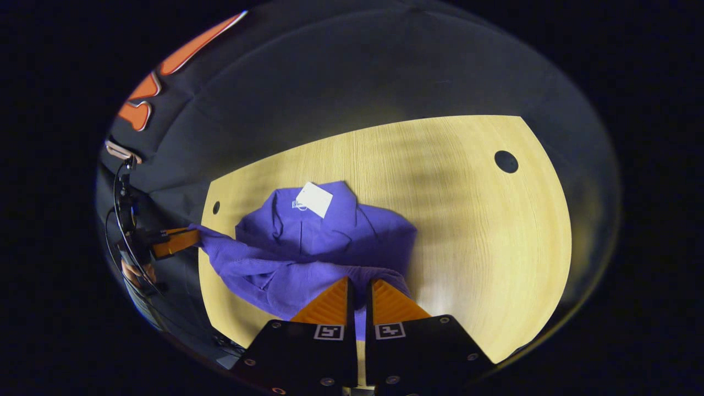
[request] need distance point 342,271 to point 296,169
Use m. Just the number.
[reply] 0.332
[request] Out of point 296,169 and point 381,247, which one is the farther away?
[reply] point 296,169
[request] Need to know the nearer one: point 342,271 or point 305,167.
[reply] point 342,271
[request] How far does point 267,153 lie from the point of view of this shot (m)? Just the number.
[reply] 0.436
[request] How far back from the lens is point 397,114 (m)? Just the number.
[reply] 0.313
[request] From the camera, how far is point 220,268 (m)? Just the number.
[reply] 0.175
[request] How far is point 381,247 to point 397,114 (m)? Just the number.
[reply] 0.291
